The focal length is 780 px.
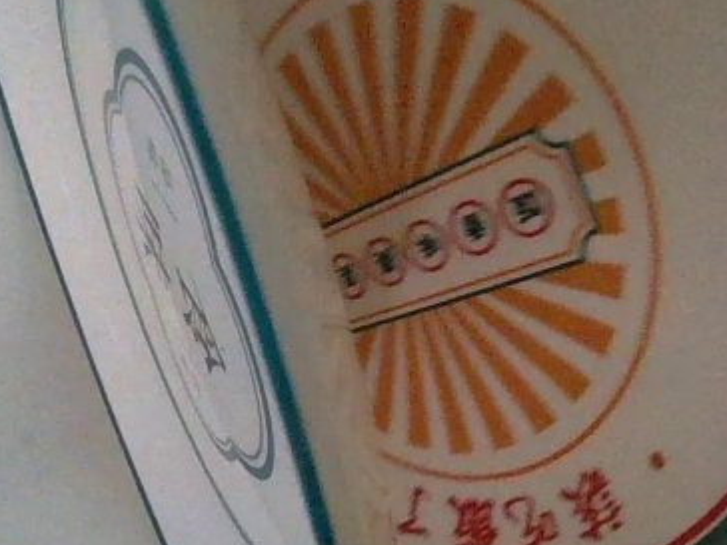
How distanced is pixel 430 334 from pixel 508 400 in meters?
0.023

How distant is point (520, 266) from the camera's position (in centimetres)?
15.5

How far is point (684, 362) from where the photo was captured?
139 mm

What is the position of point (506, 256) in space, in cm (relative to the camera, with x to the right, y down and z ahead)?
(2.8, -0.3, 15.7)

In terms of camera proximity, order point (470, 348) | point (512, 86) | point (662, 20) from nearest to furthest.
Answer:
1. point (662, 20)
2. point (512, 86)
3. point (470, 348)

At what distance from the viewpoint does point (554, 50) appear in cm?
14.0

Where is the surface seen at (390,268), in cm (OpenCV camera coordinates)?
(0.6, -0.1, 17.6)

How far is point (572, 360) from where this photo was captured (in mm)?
153

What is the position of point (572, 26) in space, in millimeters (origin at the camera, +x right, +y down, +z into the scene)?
(36, -42, 137)

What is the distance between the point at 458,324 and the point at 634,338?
1.51 inches

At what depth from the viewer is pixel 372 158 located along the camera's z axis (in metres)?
0.171

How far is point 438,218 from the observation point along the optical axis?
0.540 feet

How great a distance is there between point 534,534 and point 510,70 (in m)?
0.096

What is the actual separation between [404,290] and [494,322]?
23 mm

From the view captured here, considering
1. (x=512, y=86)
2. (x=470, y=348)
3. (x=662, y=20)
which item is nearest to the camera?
(x=662, y=20)

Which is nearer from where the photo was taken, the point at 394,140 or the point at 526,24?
the point at 526,24

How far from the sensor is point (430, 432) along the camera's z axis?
181mm

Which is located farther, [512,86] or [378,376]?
[378,376]

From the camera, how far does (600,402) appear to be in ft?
0.497

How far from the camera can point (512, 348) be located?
0.530ft

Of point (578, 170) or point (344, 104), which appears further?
point (344, 104)

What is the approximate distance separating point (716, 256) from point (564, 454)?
52 millimetres

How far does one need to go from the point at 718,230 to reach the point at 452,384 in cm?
6.7
